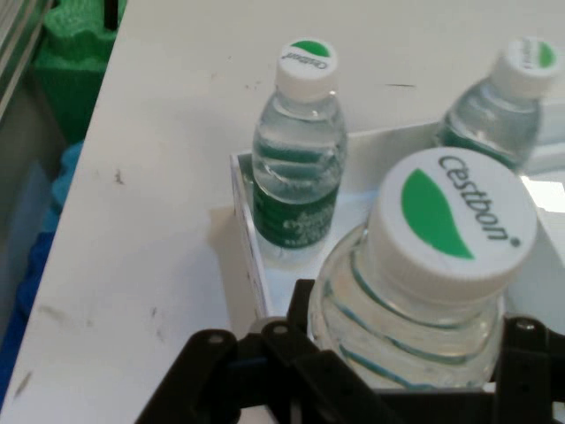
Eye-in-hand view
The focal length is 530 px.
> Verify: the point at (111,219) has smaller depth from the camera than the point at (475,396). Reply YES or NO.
NO
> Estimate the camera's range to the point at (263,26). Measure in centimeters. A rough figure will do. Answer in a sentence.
The distance between the lens and the point at (263,26) is 61 cm.
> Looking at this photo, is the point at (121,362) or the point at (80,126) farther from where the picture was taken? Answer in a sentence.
Of the point at (121,362) and the point at (80,126), the one sitting further away is the point at (80,126).
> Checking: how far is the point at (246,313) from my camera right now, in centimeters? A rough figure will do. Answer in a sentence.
Seen from the camera, the point at (246,313) lies at a depth of 41 cm.
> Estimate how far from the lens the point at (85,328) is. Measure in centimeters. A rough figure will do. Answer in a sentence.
Looking through the camera, the point at (85,328) is about 40 cm away.
